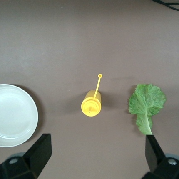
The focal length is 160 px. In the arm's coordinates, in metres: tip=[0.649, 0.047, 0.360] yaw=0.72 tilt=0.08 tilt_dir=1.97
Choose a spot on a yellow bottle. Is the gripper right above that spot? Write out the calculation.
Yellow bottle: pixel (91, 104)
Going straight down, the gripper lands at: (103, 94)
Error right in the image: about -0.025 m
Error up in the image: about -0.006 m
Image right, in the arm's axes = (cos(yaw), sin(yaw)) = (cos(0.72), sin(0.72)) = (0.752, 0.659)
Image up, in the arm's axes = (-sin(yaw), cos(yaw)) = (-0.659, 0.752)
Move = error right * image right + error up * image up = -0.025 * (0.752, 0.659) + (-0.006) * (-0.659, 0.752) = (-0.015, -0.021) m
Goal = tip + move = (0.649, 0.047) + (-0.015, -0.021) = (0.634, 0.026) m
Distance to move = sqrt((-0.015)^2 + (-0.021)^2) = 0.026 m
Lined up (within 0.02 m)? 0.026 >= 0.02, so no
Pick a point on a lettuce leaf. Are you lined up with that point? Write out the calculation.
Lettuce leaf: pixel (146, 104)
Going straight down, the gripper lands at: (103, 94)
Error right in the image: about 0.137 m
Error up in the image: about -0.034 m
Image right, in the arm's axes = (cos(yaw), sin(yaw)) = (cos(0.72), sin(0.72)) = (0.752, 0.659)
Image up, in the arm's axes = (-sin(yaw), cos(yaw)) = (-0.659, 0.752)
Move = error right * image right + error up * image up = 0.137 * (0.752, 0.659) + (-0.034) * (-0.659, 0.752) = (0.125, 0.065) m
Goal = tip + move = (0.649, 0.047) + (0.125, 0.065) = (0.774, 0.112) m
Distance to move = sqrt(0.125^2 + 0.065^2) = 0.141 m
Lined up (within 0.02 m)? 0.141 >= 0.02, so no
